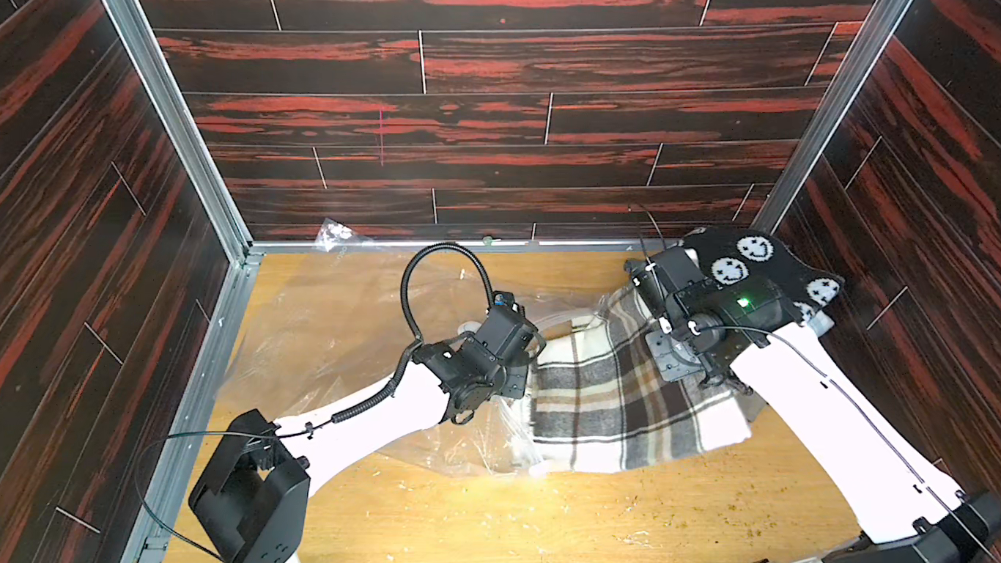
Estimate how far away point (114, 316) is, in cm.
83.3
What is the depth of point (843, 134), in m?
0.98
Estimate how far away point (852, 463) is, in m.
0.44
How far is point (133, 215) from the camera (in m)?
0.88
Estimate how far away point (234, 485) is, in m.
0.48
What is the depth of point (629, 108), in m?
0.98
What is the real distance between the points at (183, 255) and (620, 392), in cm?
85.0
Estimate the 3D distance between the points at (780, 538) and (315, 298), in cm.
95.8
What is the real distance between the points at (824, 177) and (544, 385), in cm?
66.2
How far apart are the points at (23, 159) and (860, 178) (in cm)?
125.3
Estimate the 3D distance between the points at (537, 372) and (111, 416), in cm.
69.5
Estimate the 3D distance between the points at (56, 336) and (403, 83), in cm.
64.6
